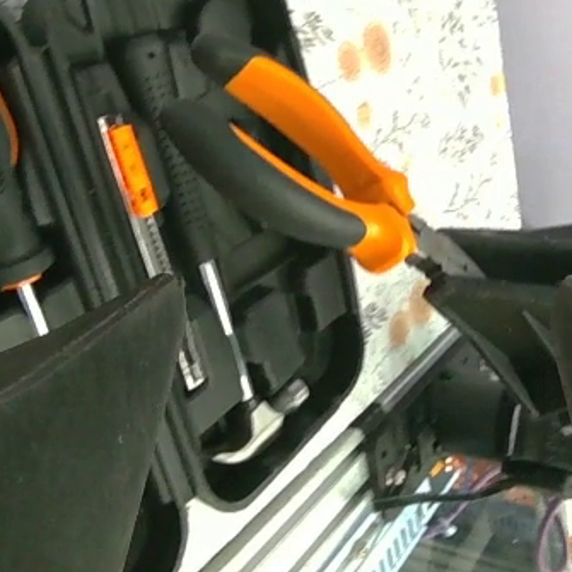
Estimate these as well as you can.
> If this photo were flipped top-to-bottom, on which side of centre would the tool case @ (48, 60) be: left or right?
Left.
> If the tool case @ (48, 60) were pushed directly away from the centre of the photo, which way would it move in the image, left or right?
Left.
